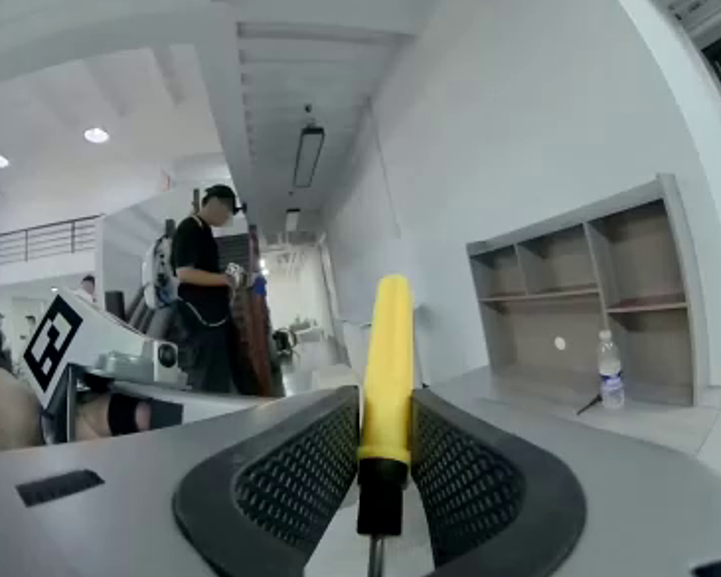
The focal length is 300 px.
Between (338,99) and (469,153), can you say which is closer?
(469,153)

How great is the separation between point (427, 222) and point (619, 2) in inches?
56.49

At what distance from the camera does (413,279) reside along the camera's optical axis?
2100 mm

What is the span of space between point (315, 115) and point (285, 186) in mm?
1318

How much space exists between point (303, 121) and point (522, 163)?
198.7cm

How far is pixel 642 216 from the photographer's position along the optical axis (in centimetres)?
61.2

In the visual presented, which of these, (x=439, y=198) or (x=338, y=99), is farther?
(x=338, y=99)

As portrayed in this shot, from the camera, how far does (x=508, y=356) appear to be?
126.6 cm

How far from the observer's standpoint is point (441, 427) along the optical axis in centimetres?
8.9

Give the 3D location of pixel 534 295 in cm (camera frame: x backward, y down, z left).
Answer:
(-96.6, 3.9, -61.7)

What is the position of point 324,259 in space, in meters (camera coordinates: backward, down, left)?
(-4.365, -0.414, 0.527)

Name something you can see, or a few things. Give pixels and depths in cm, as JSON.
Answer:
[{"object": "bottle", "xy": [609, 372], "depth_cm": 63.6}, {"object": "screwdriver", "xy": [386, 384], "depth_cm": 11.4}]

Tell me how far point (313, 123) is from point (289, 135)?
266 mm

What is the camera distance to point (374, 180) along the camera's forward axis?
2406mm

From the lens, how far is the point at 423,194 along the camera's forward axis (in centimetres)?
173.9

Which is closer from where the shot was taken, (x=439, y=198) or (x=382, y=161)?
(x=439, y=198)

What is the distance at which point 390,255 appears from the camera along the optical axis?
2.397m

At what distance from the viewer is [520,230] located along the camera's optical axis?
3.474ft
